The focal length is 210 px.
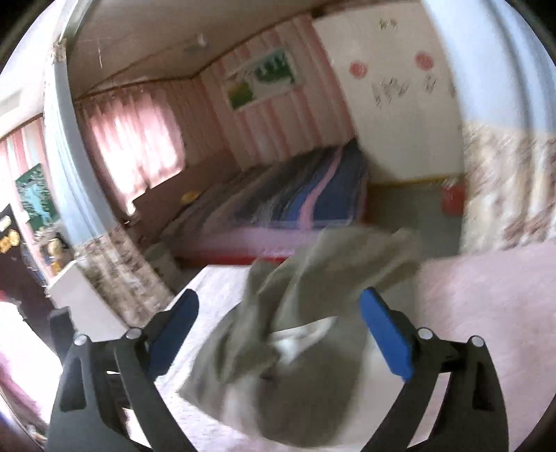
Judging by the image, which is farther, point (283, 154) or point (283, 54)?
point (283, 154)

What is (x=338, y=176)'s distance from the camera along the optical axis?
1.625 metres

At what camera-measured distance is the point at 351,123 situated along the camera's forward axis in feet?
8.439

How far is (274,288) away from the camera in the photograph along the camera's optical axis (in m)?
0.336

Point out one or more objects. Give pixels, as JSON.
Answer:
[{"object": "blurred garment", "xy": [285, 355]}]

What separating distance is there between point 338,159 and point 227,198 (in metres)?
1.261

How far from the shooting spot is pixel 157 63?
1.858 meters

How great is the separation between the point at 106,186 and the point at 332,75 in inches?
123.82

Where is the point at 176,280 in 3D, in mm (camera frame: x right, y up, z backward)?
(-1197, -601, -2252)

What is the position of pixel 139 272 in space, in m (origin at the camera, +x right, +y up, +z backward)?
(-0.911, -0.286, -1.164)

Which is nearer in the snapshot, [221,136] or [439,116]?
[439,116]

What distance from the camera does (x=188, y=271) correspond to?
2.301 m

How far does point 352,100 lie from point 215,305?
233.8cm

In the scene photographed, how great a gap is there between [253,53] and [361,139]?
83.07 inches

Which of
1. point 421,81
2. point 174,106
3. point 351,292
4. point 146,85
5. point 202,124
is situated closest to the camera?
point 351,292

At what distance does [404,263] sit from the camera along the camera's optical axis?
0.908 ft

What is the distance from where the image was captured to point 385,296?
0.253m

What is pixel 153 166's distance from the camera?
2419mm
